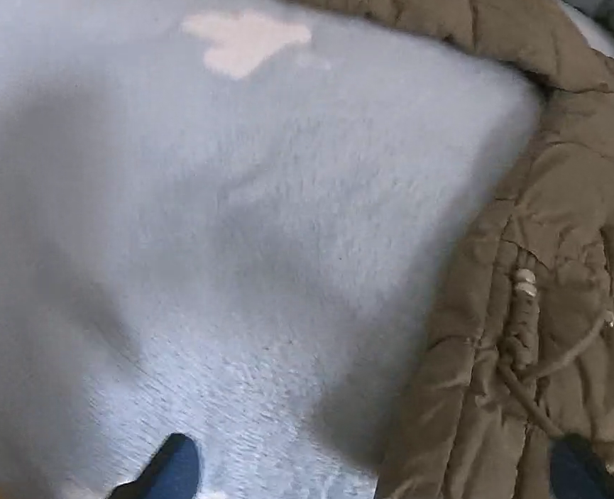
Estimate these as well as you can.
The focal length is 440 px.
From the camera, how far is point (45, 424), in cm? Point (45, 424) sits 14.7 cm from the camera.
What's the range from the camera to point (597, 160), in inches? Point (597, 160) has a depth from the camera of 9.6 in.
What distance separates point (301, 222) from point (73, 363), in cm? The vector from point (301, 222) to point (73, 363) has a length of 12.6 cm.
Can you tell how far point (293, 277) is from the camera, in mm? The camera sees point (293, 277) at a depth of 201 mm.
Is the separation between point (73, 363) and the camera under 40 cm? Yes
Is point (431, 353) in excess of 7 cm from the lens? Yes
